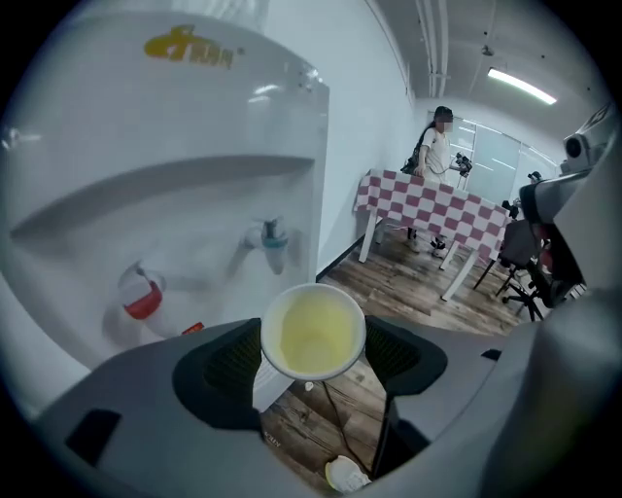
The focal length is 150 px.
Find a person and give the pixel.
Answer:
[436, 146]

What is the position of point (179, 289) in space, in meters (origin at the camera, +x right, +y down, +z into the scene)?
(-0.106, 0.033, 0.091)

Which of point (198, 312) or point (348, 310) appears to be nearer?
point (348, 310)

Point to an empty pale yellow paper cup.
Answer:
[314, 333]

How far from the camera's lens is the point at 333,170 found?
2.095 feet

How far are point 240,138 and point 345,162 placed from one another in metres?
0.74

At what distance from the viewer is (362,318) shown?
0.257 feet

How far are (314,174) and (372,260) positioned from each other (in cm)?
118.2

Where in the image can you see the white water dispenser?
[185,146]

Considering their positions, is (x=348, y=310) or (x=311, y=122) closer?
(x=348, y=310)

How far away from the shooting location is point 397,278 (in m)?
1.03

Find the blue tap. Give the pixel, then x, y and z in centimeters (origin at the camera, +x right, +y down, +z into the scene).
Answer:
[274,243], at (-3.2, -0.4, 12.1)

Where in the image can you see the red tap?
(144,298)

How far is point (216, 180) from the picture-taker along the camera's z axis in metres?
0.09

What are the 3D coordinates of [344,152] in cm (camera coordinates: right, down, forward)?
(15.9, -47.5, 64.3)

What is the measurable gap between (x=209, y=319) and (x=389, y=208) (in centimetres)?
100.0

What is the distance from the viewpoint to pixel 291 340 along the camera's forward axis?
0.08 metres

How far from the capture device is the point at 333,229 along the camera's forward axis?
85.7 centimetres

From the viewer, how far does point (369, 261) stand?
1195mm

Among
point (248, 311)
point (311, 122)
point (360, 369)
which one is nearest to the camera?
point (311, 122)

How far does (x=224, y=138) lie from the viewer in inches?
2.74

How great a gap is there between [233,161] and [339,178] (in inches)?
27.92
